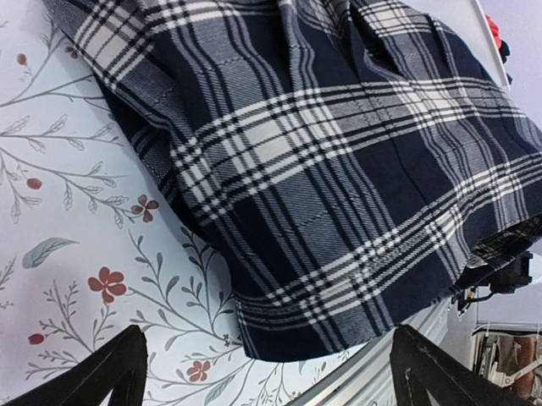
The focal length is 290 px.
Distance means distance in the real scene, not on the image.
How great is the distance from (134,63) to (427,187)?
0.538 feet

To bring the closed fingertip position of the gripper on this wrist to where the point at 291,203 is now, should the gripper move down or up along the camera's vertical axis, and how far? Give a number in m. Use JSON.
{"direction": "up", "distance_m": 0.050}

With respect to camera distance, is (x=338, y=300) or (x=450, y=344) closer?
(x=338, y=300)

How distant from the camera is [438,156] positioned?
15.7cm

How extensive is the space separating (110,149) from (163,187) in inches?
1.45

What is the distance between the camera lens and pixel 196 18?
0.343 ft

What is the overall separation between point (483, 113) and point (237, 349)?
26.5 centimetres

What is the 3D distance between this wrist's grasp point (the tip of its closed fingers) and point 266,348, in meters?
0.06

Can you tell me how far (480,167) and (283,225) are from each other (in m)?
0.15

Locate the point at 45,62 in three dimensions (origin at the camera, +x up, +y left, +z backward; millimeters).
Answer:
(76, 123, -114)

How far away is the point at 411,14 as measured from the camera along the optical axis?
189 millimetres

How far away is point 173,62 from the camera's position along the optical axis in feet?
0.35

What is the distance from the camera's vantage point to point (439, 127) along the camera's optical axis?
0.17m

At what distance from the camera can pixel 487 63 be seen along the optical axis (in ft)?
1.20

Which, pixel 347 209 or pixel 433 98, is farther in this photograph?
pixel 433 98

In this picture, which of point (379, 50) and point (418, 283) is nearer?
point (418, 283)

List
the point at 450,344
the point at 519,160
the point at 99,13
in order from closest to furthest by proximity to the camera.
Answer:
the point at 99,13 < the point at 519,160 < the point at 450,344

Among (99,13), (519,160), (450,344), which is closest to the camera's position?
(99,13)

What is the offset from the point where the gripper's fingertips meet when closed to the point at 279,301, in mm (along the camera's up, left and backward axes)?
(4, -5, -37)

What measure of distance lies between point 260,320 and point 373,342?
0.20 meters

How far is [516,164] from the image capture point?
170 millimetres

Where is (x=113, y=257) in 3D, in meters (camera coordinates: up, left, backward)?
(-0.030, 0.080, -0.134)

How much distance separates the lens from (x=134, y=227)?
5.62 inches

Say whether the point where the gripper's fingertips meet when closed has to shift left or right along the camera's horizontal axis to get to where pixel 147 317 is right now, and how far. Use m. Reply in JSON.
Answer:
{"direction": "left", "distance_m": 0.067}

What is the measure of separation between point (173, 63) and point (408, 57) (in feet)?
0.57

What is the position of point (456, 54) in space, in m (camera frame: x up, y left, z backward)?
(0.125, -0.162, -0.191)

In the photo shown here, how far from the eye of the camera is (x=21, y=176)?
0.348ft
